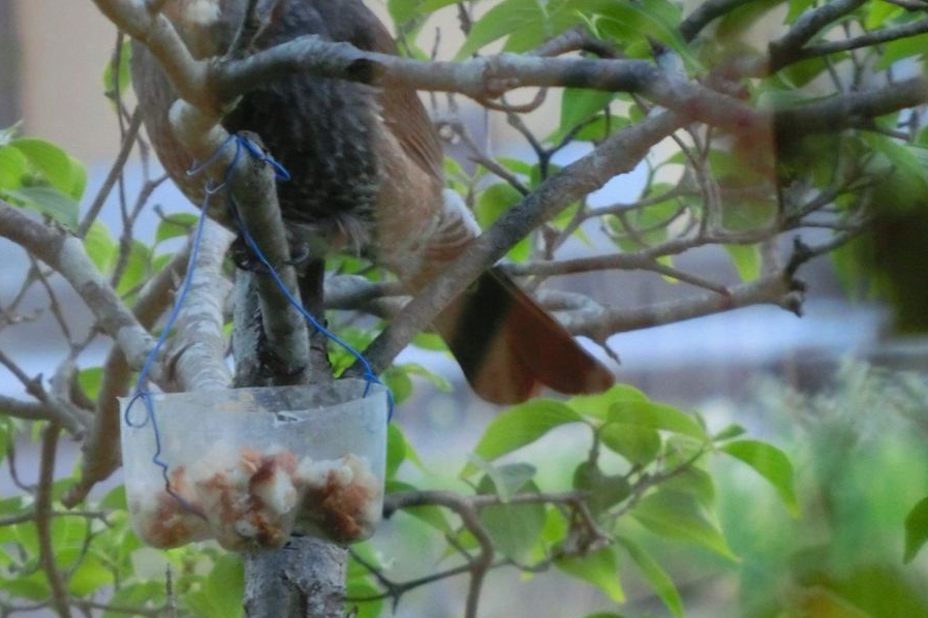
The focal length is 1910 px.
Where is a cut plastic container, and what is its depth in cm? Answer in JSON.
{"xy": [257, 464], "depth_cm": 63.4}
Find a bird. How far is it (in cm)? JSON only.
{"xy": [347, 155], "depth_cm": 81.2}
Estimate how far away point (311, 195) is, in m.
0.805
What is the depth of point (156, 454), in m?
0.645
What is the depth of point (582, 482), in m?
0.814
